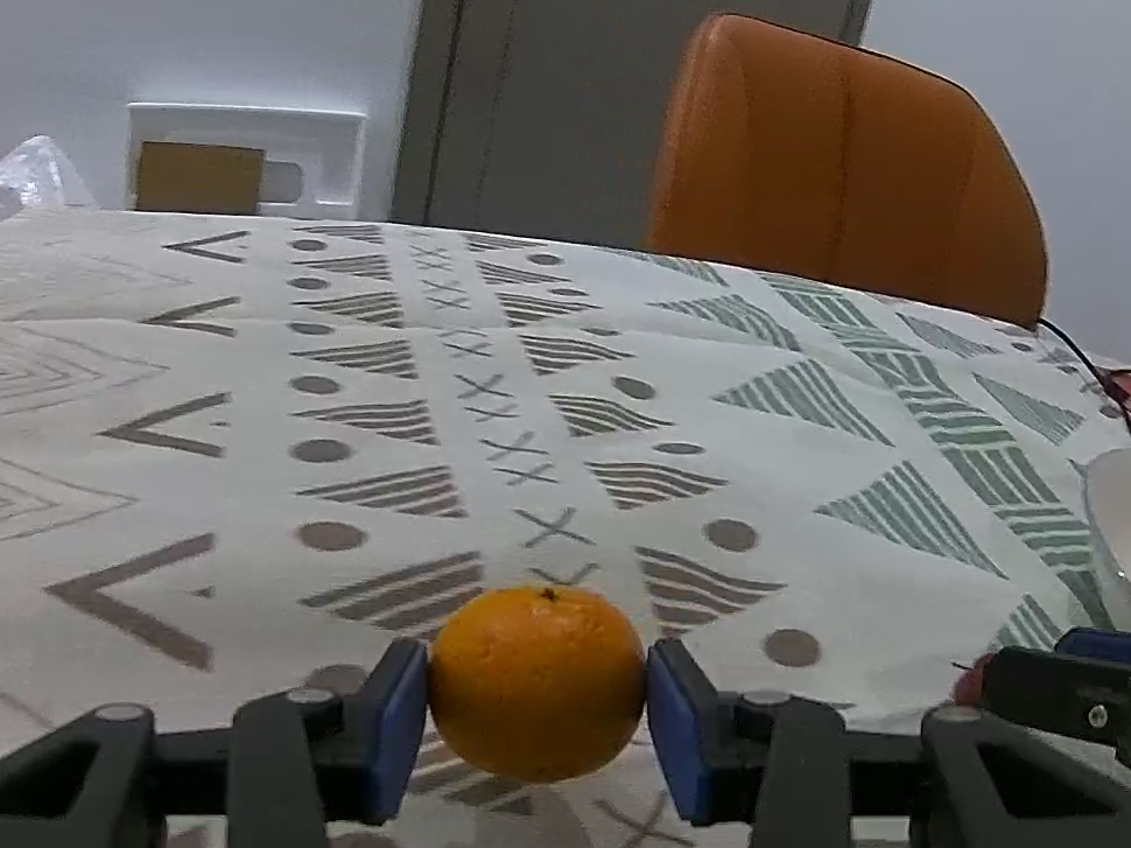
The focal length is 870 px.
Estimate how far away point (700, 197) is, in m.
0.653
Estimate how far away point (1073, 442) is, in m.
0.401
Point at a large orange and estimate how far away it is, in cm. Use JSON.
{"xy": [534, 675], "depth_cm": 13.5}
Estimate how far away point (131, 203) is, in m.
1.443
